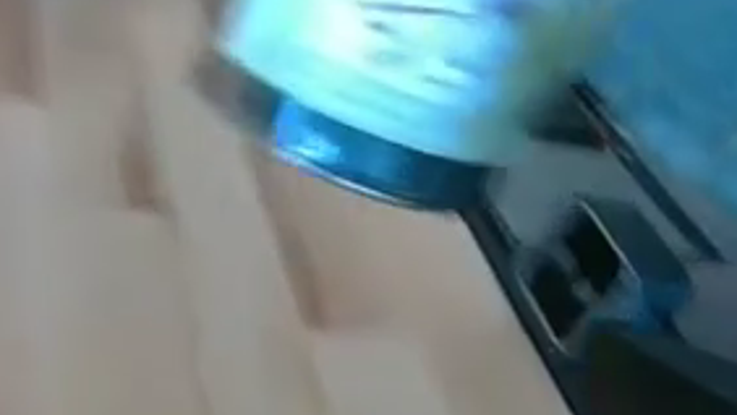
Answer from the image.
**Pick the farther one: the point at 71,306 or the point at 385,249.**
the point at 385,249

**Pick the farther one: the point at 48,137 or the point at 636,27.**
the point at 636,27

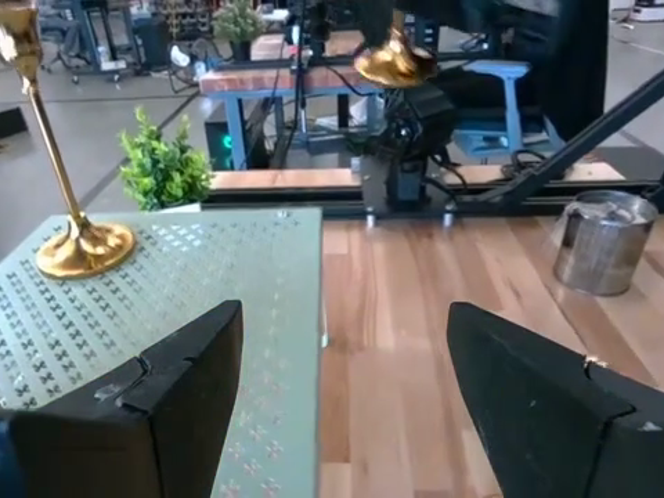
**Pick the farther one: the point at 61,122 or the point at 352,210.**
the point at 61,122

**Pick the farther one: the point at 418,264 or the point at 661,125.**
the point at 661,125

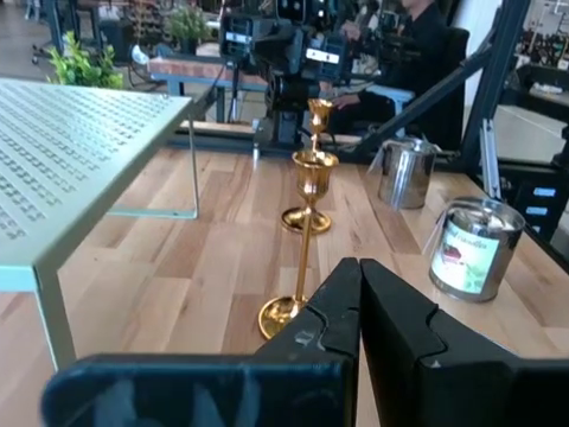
**Pick the farther one: the point at 100,345 or the point at 273,225.**
the point at 273,225

**Pick the farther one: the point at 327,160 or the point at 491,325.**
the point at 491,325

